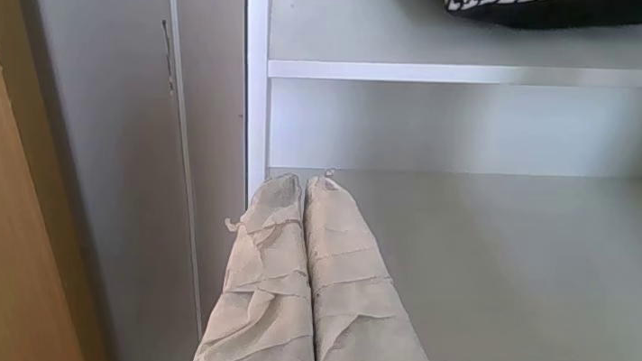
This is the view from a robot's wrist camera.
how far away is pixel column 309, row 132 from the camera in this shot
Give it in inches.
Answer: Approximately 41.9 in
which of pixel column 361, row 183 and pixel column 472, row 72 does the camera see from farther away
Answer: Pixel column 361, row 183
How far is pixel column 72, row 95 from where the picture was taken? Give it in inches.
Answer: Approximately 15.7 in
